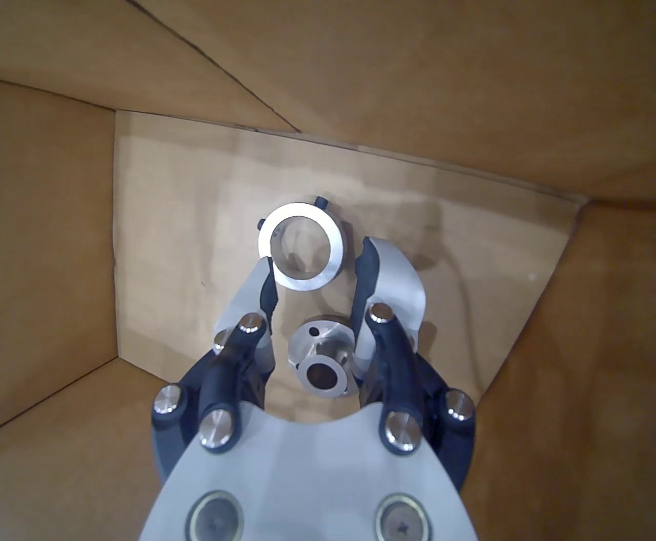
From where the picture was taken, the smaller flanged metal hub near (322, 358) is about 0.131 m away.
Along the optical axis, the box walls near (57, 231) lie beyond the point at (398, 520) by 0.110 m.
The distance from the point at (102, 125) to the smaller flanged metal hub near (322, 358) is 0.214 m.
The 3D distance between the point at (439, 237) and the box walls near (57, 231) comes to 0.240 m.
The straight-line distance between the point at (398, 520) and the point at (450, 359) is 0.116 m.
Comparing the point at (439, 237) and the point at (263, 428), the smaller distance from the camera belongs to the point at (263, 428).
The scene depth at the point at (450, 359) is 0.141 m.
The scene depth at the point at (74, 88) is 0.114 m.
